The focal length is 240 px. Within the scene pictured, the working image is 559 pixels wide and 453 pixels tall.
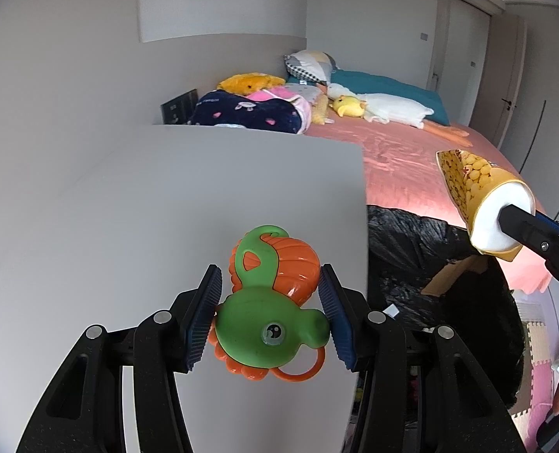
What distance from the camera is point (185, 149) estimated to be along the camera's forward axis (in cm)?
39.7

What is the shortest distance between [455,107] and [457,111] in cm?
8.4

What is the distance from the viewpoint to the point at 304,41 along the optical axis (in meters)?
2.031

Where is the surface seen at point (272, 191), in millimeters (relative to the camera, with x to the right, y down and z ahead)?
(-9, -46, 312)

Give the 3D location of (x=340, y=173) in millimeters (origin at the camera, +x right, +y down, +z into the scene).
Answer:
(93, -80, 351)

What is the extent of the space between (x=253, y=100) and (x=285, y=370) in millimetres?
706

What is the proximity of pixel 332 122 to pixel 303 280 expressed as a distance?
51.82 inches

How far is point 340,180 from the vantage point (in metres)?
0.338

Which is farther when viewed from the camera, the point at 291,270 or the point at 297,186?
the point at 297,186

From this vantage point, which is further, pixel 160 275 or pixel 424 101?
pixel 424 101

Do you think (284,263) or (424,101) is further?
(424,101)

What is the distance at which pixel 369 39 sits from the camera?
1.989 metres

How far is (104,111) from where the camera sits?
0.347m

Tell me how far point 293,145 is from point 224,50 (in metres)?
0.638

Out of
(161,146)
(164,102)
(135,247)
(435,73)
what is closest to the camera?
(135,247)

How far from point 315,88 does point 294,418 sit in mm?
1751

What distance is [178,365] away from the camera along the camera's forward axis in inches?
2.51

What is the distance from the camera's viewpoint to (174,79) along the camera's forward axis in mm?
521

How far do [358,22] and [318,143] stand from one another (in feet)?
8.931

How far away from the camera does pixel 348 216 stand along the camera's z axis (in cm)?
28.3

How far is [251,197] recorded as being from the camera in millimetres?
302

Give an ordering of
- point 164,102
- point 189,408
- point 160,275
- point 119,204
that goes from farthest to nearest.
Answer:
point 164,102
point 119,204
point 160,275
point 189,408

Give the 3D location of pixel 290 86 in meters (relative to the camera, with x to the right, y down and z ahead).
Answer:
(0.088, -0.989, 1.487)
